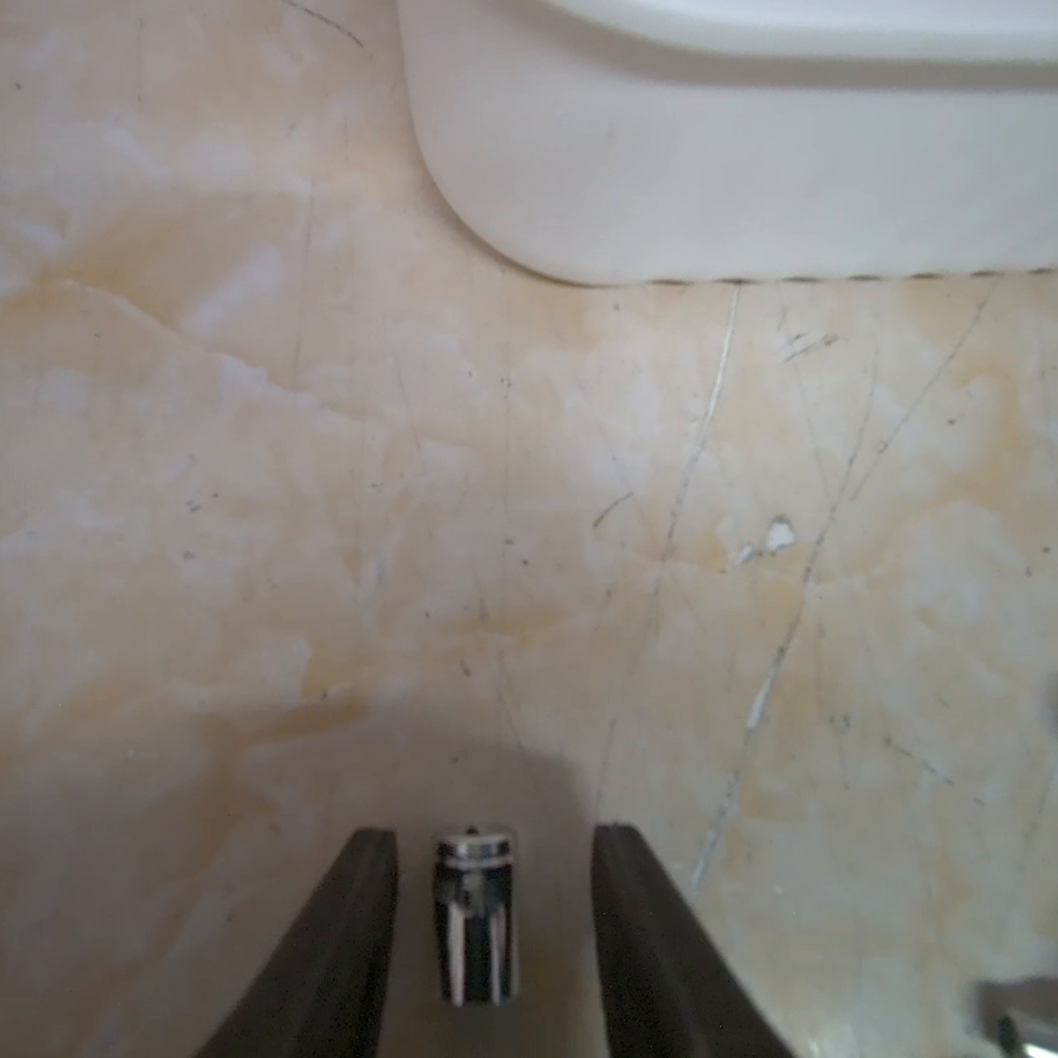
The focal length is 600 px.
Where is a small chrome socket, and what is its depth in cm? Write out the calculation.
Position in the image: (478, 915)
Endpoints: (433, 918), (512, 916)
Size in the image = sqrt((512 - 433)^2 + (918 - 916)^2) = 79 px
Real size: about 1.2 cm
Distance = focal length * real size / size in the image = 600 * 1.2 / 79 = 9.1 cm
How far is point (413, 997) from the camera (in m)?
0.096
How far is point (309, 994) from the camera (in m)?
0.062
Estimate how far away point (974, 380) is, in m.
0.138
